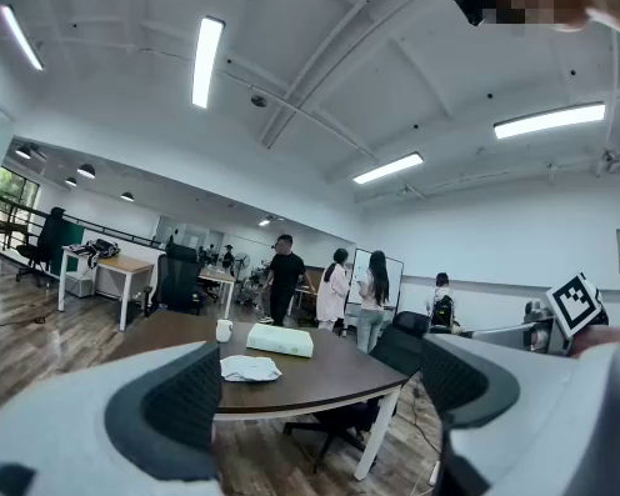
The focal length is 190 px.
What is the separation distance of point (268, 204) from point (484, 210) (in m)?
4.044

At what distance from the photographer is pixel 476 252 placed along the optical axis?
99.76 inches

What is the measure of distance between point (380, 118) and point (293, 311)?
474.7 cm

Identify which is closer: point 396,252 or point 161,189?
point 396,252

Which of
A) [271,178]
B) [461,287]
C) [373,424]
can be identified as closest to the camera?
[373,424]

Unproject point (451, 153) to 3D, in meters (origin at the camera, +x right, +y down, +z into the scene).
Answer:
(2.260, -1.555, 2.389)

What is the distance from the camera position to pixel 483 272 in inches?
93.62

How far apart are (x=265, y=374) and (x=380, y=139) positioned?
11.351 ft

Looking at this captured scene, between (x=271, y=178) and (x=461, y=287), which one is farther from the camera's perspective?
(x=271, y=178)

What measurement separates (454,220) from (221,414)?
13.269 feet

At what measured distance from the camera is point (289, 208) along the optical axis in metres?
3.892

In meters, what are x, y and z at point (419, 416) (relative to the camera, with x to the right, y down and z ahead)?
(1.089, 1.732, 1.342)

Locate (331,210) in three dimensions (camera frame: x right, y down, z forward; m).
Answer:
(0.518, -0.898, 4.420)

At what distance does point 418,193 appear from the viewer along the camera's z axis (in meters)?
3.332

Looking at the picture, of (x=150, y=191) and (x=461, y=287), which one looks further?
(x=150, y=191)

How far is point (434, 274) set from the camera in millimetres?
3107

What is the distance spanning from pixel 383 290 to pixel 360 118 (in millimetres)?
2562

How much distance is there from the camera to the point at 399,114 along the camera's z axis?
7.314ft

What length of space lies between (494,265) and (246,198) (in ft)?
14.779

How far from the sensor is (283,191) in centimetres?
383.1

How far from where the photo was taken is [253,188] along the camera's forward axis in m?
3.530

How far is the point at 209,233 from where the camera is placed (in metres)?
5.175

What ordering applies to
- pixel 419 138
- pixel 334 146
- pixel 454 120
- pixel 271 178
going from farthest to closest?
pixel 271 178
pixel 334 146
pixel 419 138
pixel 454 120
